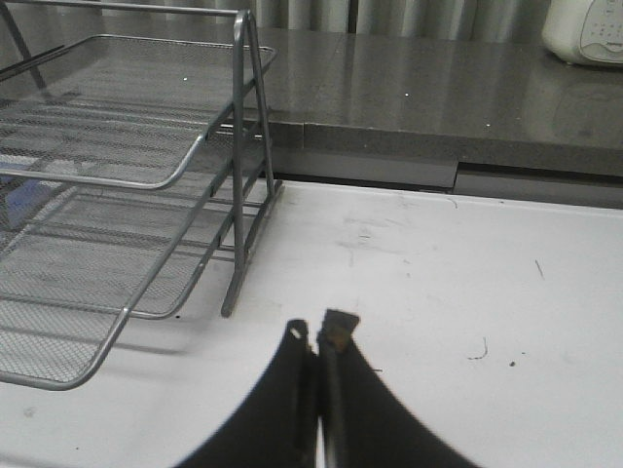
> Please compute the straight-line distance between pixel 546,347 and pixel 556,185.
A) 568 millimeters
B) 299 millimeters
B)
> How far into the scene is pixel 556,185, counting from the camera?
A) 675 millimeters
B) 1432 millimeters
C) 6433 millimeters
D) 3035 millimeters
A)
> Find out if pixel 560,67 is farther than 2000 millimeters from the camera
A) Yes
B) No
B)
